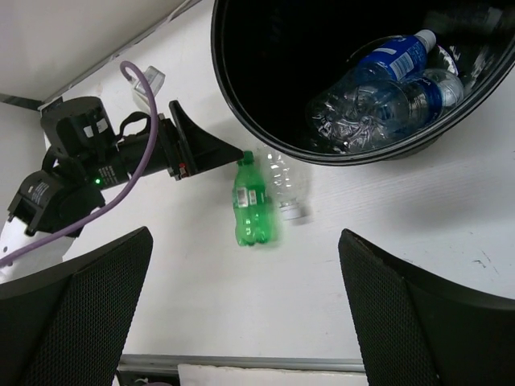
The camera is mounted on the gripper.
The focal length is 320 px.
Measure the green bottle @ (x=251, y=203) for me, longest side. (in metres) 0.158 metres.
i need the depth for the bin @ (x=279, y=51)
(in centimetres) 35.5 centimetres.
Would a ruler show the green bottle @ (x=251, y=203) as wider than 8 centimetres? Nope.
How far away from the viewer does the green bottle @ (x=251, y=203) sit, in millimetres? 523 millimetres.
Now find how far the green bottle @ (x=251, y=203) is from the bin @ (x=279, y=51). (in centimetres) 24.5 centimetres.
